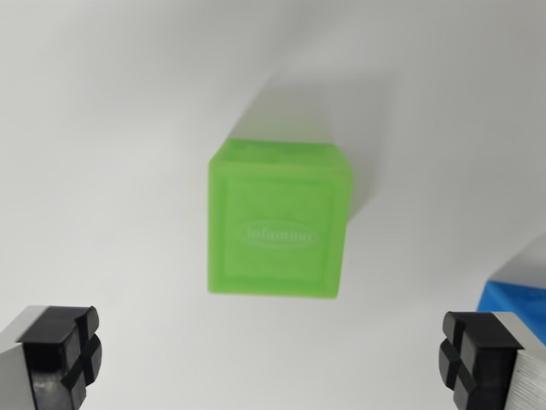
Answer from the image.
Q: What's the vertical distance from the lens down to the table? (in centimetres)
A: 20.8 centimeters
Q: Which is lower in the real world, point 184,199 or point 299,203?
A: point 184,199
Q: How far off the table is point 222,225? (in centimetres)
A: 4.9 centimeters
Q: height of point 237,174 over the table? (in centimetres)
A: 4.9 centimeters
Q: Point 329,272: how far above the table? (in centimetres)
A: 4.9 centimeters
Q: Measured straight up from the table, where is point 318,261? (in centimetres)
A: 4.9 centimeters
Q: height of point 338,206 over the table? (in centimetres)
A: 5.0 centimeters
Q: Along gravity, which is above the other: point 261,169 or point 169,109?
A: point 261,169
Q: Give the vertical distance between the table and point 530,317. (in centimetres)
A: 3.1 centimeters
